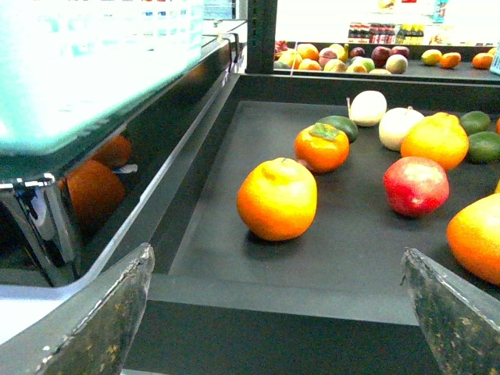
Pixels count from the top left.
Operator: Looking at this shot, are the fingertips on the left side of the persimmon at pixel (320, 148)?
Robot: Yes.
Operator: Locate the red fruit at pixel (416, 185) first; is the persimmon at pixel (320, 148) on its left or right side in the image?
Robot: left
